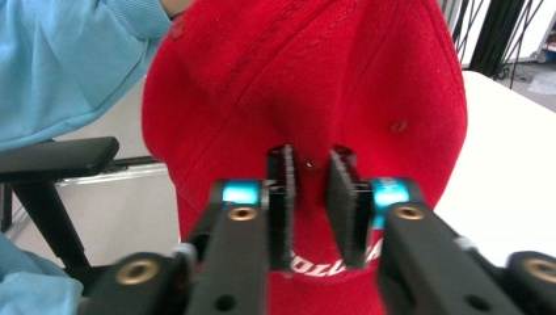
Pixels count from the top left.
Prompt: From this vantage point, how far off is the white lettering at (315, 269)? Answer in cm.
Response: 13.1 cm.

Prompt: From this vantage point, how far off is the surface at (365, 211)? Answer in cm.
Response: 8.1 cm.

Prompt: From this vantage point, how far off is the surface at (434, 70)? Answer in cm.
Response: 10.6 cm.

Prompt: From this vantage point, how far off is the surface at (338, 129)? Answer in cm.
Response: 12.0 cm.

